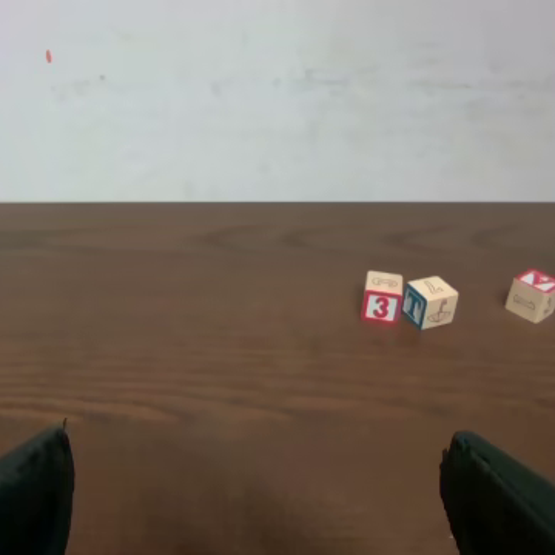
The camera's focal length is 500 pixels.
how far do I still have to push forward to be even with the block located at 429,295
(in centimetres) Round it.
27

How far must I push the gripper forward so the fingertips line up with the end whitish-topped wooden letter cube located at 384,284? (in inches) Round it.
11

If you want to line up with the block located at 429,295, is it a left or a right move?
right

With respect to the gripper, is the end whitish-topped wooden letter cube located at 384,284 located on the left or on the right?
right

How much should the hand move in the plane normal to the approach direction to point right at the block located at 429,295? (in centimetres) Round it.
right 13 / down 11

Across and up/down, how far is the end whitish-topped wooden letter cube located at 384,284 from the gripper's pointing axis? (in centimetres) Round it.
right 10 / down 11

